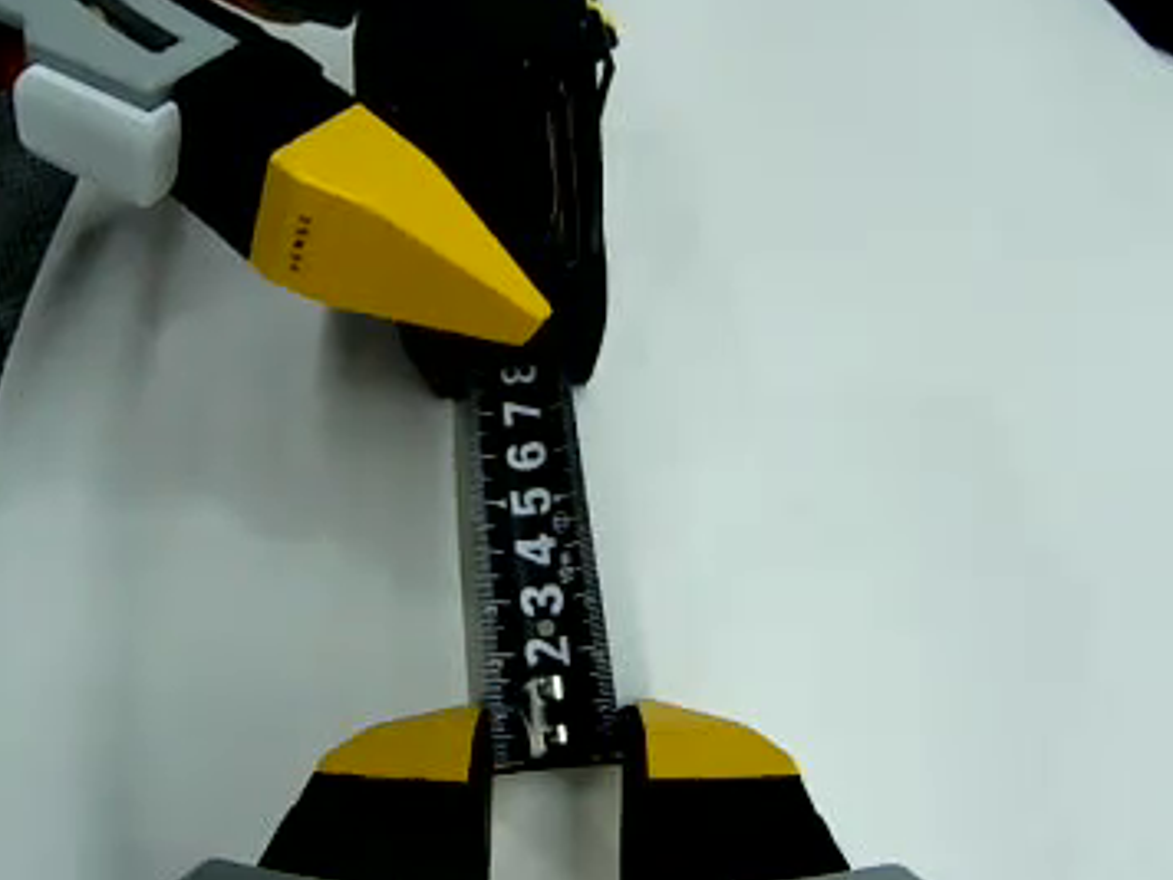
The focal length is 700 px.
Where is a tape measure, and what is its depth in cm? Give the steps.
Location: (532, 585)
Edges: (467, 574), (594, 559)
Size in the image = sqrt((594 - 467)^2 + (574 - 559)^2) = 128 px
True size: about 2.3 cm
Distance = focal length * true size / size in the image = 700 * 2.3 / 128 = 12.6 cm
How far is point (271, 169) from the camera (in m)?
0.100
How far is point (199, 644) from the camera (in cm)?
13.5
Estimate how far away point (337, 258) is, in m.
0.110
